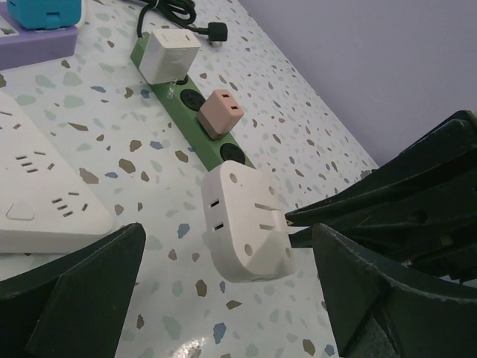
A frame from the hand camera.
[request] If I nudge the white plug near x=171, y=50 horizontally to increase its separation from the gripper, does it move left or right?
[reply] left
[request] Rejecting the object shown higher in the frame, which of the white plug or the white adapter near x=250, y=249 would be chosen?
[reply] the white adapter
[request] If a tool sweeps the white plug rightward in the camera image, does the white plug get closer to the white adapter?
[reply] yes
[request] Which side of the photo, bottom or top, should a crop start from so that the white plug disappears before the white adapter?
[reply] top
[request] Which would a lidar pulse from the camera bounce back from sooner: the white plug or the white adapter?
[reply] the white adapter
